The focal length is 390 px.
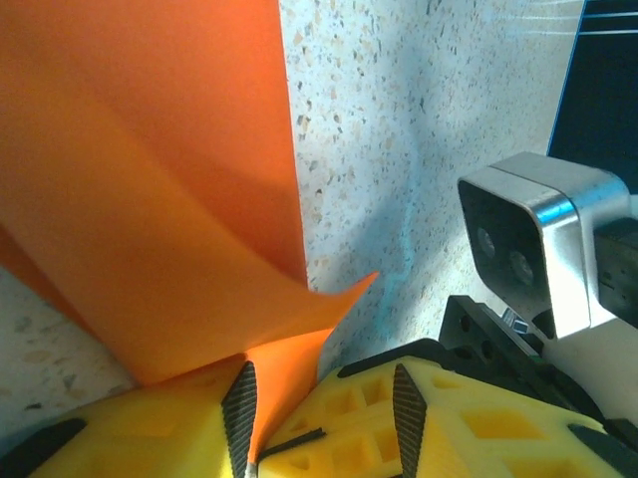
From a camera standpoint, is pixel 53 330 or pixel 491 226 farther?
pixel 491 226

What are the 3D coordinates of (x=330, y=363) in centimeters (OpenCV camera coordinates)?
(0.4, 4.6, 14.2)

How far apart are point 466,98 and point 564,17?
243mm

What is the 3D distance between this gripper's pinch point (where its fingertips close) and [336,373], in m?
0.047

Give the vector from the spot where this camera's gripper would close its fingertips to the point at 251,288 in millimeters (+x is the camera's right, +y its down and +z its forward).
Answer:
(-17, -23, -3)

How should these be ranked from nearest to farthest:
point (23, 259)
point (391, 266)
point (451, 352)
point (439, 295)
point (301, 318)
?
1. point (23, 259)
2. point (301, 318)
3. point (451, 352)
4. point (391, 266)
5. point (439, 295)

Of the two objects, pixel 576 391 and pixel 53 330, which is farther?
pixel 576 391

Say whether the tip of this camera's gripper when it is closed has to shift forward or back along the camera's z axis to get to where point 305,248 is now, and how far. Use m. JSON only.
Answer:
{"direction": "forward", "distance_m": 0.017}

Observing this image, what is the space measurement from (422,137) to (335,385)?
10.0 cm

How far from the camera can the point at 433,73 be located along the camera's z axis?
5.86 inches

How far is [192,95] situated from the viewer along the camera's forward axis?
68 millimetres

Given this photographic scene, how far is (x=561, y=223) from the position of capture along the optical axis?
0.086m

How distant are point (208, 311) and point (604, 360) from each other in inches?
4.31

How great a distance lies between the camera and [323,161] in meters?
0.106

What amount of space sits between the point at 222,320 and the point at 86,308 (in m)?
0.028

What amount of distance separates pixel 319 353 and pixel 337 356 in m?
0.019

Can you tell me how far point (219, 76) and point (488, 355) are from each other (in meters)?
0.124

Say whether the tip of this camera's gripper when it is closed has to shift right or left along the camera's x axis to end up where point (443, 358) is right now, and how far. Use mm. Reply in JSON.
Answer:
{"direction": "right", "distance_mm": 40}

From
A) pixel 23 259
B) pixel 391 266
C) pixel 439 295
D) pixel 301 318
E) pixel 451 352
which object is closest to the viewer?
pixel 23 259

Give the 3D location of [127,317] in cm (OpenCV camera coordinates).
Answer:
(-3.4, 1.4, 6.9)

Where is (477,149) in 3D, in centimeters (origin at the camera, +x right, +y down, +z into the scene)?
(9.1, -5.1, 22.2)

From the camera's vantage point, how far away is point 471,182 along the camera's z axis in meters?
0.113

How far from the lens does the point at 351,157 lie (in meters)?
0.118

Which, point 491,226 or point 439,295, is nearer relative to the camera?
point 491,226

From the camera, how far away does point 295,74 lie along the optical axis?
0.089m

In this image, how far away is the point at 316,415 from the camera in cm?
12.2

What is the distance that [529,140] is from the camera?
1.157ft
